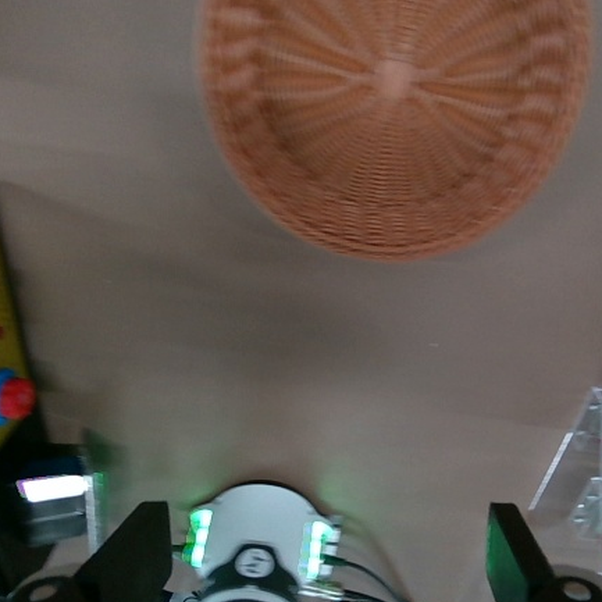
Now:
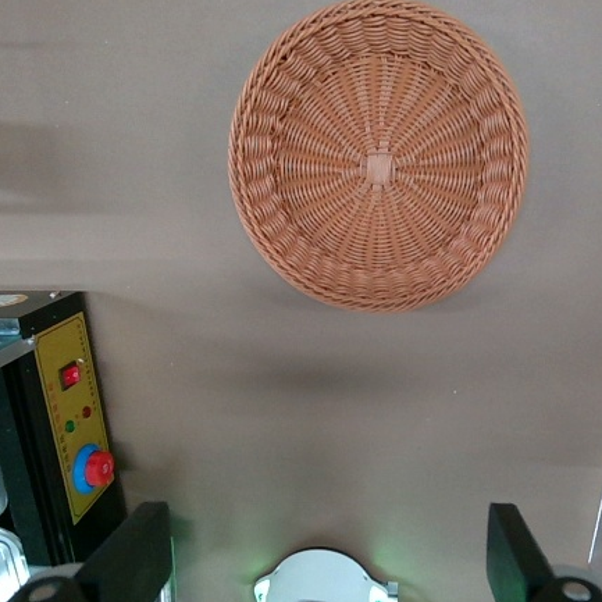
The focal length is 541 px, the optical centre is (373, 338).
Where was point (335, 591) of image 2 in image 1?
[281, 531]
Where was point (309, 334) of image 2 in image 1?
[278, 266]
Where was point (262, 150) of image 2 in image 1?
[245, 28]
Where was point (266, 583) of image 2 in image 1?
[206, 513]
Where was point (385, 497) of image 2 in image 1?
[341, 439]
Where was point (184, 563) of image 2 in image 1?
[115, 487]
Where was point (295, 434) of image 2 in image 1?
[250, 371]
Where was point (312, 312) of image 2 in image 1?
[284, 241]
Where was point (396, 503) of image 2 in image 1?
[352, 446]
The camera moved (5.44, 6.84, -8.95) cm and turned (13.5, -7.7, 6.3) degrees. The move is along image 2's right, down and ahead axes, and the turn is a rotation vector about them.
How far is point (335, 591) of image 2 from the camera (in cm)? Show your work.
Same point in image 1: (281, 531)
Lens distortion: small
With the camera's turn undone = (281, 531) rotated by (-13.5, 7.7, -6.3) degrees = (380, 694)
Parallax in y = 694 - 591 = 103 px
Pixels from centre = 694 - 338 = 356 px
Depth = (focal length · move down - pixels from centre · move ahead) / parallax = (541 · 6.84 - 356 · (-8.95)) / 103 = (3700.44 - (-3186.2)) / 103 = 6886.64 / 103 = 66.9 cm
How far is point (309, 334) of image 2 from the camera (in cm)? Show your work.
Same point in image 1: (278, 266)
Lens distortion: small
With the camera's turn undone = (278, 266) rotated by (-13.5, 7.7, -6.3) degrees = (352, 401)
Parallax in y = 401 - 334 = 67 px
Pixels from centre = 401 - 338 = 63 px
Depth = (focal length · move down - pixels from centre · move ahead) / parallax = (541 · 6.84 - 63 · (-8.95)) / 67 = (3700.44 - (-563.85)) / 67 = 4264.29 / 67 = 63.6 cm
